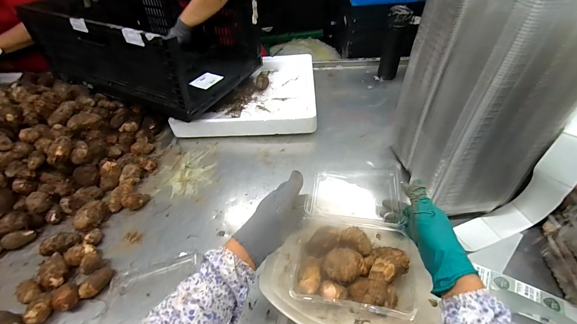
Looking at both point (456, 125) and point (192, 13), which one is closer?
point (456, 125)

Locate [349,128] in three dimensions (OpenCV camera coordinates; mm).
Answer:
(190, -103, 858)

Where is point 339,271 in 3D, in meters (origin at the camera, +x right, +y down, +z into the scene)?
(0.074, 0.158, 0.398)

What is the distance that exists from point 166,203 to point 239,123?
0.29 metres

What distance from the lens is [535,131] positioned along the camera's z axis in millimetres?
467

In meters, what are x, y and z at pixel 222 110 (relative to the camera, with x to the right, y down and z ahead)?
(-0.223, -0.175, 0.930)

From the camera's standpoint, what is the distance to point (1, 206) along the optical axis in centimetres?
66.1

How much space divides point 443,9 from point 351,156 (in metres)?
0.39

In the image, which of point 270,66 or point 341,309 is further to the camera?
point 270,66

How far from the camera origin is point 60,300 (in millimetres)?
536

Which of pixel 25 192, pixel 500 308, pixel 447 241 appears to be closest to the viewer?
pixel 500 308

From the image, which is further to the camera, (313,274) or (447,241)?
(313,274)

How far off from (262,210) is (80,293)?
0.45 metres

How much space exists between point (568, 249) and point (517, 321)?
0.16 m

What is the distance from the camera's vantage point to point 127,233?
0.67m

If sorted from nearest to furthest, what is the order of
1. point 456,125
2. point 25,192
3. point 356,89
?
1. point 456,125
2. point 25,192
3. point 356,89

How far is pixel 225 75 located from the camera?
3.166 feet

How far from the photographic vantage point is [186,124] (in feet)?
2.69

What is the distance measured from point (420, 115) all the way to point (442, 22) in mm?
187

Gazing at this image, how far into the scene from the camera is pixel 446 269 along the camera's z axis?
0.34 meters

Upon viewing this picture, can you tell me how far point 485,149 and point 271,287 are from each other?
0.45 meters

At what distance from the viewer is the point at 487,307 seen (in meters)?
0.31

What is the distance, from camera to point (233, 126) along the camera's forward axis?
815 mm
